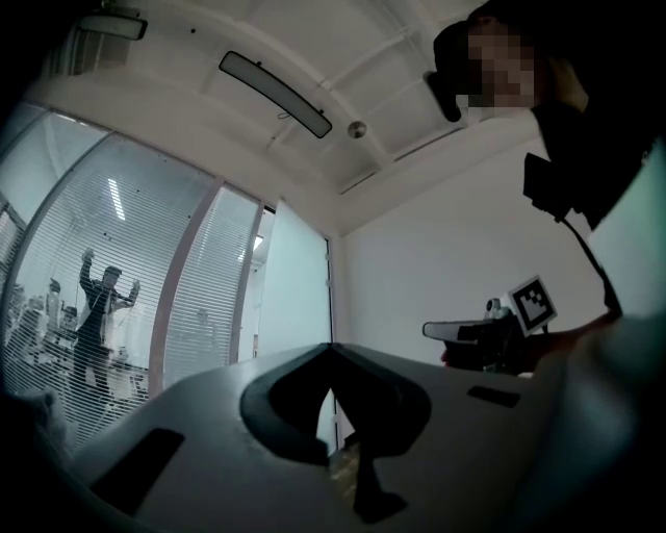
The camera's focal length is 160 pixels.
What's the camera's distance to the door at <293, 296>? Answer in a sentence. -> The estimated depth of the door at <293, 296> from the camera is 111.8 cm.
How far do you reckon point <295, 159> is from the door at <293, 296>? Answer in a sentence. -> Point <295, 159> and the door at <293, 296> sit about 205.9 cm from each other.
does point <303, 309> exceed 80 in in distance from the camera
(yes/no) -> No
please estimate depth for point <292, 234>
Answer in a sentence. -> Point <292, 234> lies at roughly 129.3 cm from the camera.
